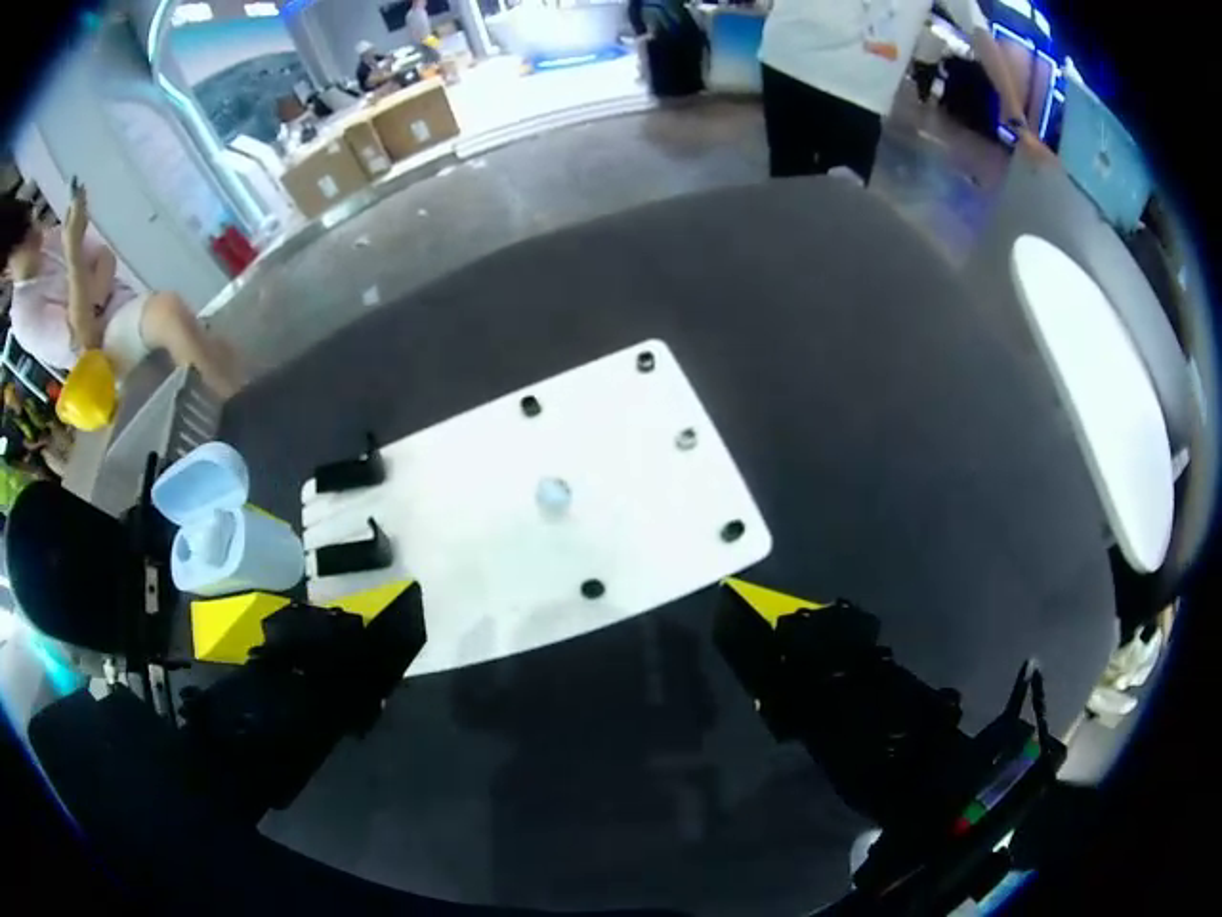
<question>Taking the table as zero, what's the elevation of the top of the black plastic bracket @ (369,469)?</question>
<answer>1.1 inches.</answer>
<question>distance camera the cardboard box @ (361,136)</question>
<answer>68.8 inches.</answer>
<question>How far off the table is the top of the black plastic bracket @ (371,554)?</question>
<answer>1.2 inches.</answer>
